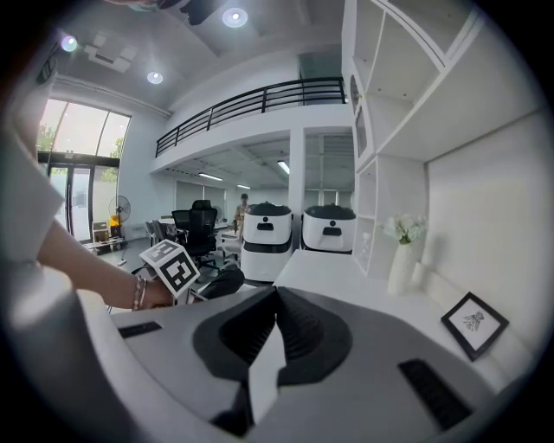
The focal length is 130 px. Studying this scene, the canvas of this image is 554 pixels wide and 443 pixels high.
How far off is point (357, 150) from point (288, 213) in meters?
0.883

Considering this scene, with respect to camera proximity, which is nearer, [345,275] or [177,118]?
[345,275]

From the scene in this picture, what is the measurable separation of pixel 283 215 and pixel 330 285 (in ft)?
3.070

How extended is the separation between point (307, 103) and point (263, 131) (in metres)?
1.066

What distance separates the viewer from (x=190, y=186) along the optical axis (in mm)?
5088

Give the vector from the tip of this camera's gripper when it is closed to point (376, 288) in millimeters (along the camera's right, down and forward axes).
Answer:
(355, 187, 271)

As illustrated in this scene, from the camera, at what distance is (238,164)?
12.899 feet

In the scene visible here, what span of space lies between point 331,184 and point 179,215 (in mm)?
4381

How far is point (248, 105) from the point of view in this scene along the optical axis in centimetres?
217.1

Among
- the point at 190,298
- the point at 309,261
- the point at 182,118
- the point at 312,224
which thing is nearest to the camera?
the point at 190,298

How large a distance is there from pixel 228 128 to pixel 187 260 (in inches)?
114.81

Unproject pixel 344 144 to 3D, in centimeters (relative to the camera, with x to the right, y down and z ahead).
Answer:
(139.3, -171.4, 245.6)

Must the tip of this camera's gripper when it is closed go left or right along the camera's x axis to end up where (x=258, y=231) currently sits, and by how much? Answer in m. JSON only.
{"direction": "left", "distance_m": 0.221}

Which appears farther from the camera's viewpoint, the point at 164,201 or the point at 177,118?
the point at 164,201

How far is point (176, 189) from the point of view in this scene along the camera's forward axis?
4420 millimetres

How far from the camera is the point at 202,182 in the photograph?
5.029 meters

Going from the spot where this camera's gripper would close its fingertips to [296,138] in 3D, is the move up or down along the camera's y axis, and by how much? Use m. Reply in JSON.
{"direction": "up", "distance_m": 1.367}

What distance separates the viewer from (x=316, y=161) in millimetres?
3471

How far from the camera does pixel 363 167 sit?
1.841 feet

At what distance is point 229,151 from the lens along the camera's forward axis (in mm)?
2981

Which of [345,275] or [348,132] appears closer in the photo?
[345,275]

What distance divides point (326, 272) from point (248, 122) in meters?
2.692

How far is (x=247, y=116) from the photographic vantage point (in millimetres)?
2227

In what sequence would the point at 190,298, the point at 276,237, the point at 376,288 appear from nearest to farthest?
the point at 190,298, the point at 376,288, the point at 276,237

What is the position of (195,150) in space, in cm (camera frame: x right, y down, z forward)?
(-201.2, -170.1, 249.5)

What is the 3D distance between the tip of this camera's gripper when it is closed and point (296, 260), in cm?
58.6

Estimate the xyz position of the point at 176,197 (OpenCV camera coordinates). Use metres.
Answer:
(-4.300, -1.017, 4.443)
